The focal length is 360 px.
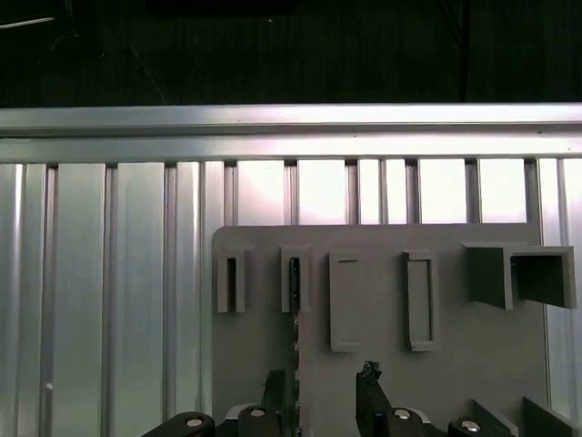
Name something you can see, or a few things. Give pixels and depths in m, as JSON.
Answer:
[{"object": "narrow dark strip", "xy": [295, 310], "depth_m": 0.209}]

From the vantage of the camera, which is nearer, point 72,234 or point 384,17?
point 72,234

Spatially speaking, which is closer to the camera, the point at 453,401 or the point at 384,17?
the point at 453,401

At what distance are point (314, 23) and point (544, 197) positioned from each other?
3.222 ft

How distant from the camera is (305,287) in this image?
20.6 centimetres

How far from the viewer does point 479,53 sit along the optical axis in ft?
3.413

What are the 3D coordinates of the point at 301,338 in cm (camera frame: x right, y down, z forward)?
(0.6, 7.2, 22.3)

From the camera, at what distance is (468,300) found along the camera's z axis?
22.5 centimetres

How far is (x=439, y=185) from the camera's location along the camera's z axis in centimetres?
23.5

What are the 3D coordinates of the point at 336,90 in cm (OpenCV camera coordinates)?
(12.8, -37.8, 102.9)

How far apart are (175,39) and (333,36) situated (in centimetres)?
45.7

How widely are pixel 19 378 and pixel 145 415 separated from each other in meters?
0.084

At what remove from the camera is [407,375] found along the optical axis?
0.223 meters

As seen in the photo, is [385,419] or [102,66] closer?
[385,419]

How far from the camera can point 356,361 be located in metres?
0.223

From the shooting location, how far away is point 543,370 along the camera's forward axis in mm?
224

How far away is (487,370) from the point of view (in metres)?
0.223

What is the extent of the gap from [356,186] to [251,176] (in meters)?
0.068
